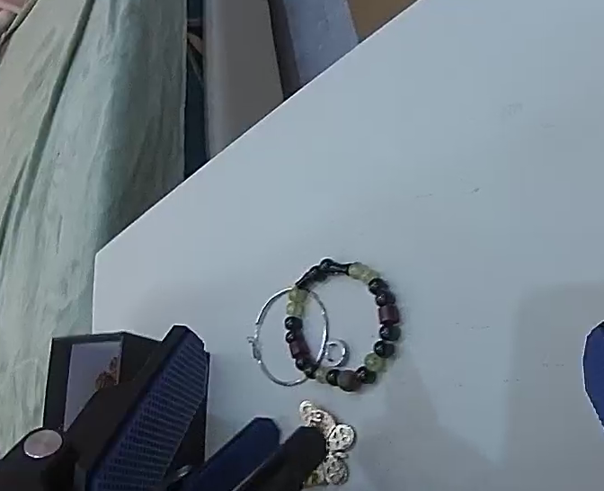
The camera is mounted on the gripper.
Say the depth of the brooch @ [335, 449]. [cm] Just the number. 24.3
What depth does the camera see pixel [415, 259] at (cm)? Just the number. 24.2
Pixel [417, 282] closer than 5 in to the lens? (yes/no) no
